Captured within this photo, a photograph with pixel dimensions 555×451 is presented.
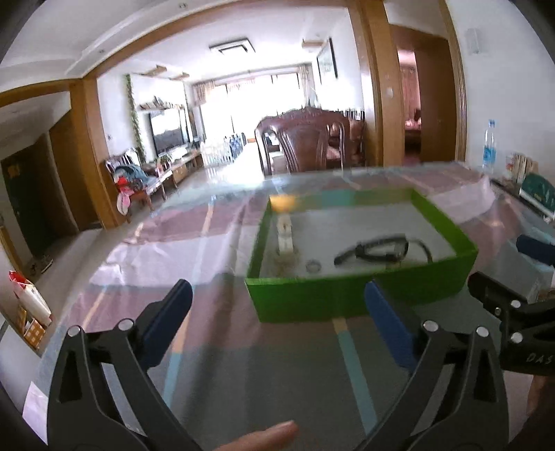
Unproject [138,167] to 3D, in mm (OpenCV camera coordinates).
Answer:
(-2034, -772, 2571)

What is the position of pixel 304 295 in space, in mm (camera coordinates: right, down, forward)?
(26, 74, 201)

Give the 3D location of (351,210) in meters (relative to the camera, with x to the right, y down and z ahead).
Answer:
(0.133, -0.019, 0.371)

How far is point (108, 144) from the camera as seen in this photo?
2.30m

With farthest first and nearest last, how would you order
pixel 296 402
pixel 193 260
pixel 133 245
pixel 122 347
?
pixel 133 245 > pixel 193 260 > pixel 296 402 > pixel 122 347

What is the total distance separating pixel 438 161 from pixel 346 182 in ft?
9.46

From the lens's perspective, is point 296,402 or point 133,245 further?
point 133,245

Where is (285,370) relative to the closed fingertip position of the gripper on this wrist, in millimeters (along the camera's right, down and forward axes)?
(7, 116, 47)

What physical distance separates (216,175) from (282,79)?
131.04 inches

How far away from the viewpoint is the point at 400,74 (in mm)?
1558

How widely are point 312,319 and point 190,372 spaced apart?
0.15m

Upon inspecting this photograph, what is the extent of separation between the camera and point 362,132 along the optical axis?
92.10 inches

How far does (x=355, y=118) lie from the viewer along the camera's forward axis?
98.17 inches

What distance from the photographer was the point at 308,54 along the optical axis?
3.97m

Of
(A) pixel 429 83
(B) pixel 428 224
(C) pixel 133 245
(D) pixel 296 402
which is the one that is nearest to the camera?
(D) pixel 296 402

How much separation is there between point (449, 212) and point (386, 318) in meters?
0.46

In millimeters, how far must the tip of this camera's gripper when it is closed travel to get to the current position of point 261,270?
141

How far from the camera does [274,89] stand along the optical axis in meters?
4.92

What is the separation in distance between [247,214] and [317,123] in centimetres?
66.7

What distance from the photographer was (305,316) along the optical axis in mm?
219

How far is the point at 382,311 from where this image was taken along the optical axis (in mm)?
86

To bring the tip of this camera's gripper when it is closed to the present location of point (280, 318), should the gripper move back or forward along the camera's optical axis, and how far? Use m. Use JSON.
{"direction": "forward", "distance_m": 0.094}

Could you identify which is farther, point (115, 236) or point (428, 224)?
point (115, 236)

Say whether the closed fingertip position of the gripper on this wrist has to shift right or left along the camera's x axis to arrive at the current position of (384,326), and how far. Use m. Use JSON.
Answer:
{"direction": "right", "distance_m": 0.049}

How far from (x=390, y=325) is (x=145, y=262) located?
43.7 centimetres

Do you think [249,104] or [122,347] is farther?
[249,104]

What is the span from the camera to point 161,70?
3014 mm
